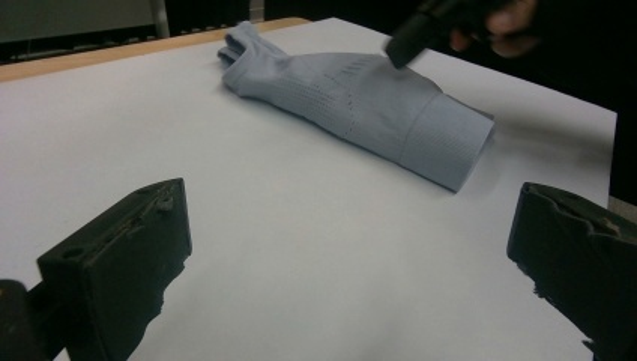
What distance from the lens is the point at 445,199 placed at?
0.856 ft

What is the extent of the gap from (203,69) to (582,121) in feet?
1.573

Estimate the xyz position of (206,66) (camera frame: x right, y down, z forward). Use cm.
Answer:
(-13.9, -14.1, 40.4)

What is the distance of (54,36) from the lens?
149.1 centimetres

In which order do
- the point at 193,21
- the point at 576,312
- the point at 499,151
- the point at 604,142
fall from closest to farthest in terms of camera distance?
the point at 576,312
the point at 499,151
the point at 604,142
the point at 193,21

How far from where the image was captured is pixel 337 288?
189 millimetres

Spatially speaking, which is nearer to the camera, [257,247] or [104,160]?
[257,247]

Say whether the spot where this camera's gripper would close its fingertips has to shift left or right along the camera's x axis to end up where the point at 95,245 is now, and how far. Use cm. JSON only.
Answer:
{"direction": "left", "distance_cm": 5.1}

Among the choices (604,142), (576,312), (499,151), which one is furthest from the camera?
(604,142)

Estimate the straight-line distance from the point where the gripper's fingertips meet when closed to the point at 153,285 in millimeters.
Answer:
64

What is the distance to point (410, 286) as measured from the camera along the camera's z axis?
195 millimetres

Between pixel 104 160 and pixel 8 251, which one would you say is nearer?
pixel 8 251

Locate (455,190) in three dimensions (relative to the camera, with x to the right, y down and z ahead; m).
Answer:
(0.112, 0.008, 0.266)

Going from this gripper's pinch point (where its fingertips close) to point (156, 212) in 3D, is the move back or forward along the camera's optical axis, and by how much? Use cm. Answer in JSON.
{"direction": "back", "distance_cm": 3.9}

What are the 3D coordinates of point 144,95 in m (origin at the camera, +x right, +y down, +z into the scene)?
(-0.179, -0.088, 0.334)

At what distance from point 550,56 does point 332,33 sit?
0.374 meters

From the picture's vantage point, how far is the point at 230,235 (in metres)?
0.209

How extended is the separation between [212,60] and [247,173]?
23.8 cm

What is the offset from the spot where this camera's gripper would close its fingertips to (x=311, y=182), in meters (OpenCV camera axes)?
(-0.015, -0.006, 0.145)

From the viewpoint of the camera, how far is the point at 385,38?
599 millimetres

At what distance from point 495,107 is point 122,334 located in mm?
454

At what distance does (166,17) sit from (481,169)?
6.079ft

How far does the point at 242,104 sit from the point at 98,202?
0.170 meters

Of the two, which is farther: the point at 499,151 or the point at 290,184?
the point at 499,151

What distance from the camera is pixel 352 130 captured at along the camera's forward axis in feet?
0.970

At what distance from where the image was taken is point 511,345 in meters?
0.173

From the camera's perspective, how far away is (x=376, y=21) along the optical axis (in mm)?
788
